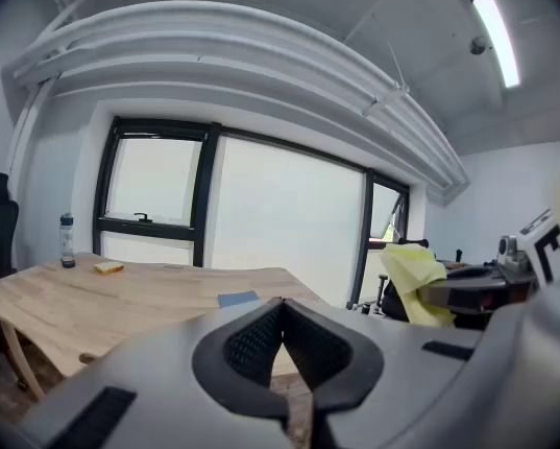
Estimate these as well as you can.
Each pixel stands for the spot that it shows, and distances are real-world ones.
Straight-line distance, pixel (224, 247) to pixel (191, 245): 27.1 cm.
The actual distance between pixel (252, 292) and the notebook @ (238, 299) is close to 8.1 cm.
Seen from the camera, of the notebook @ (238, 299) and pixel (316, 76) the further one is pixel (316, 76).
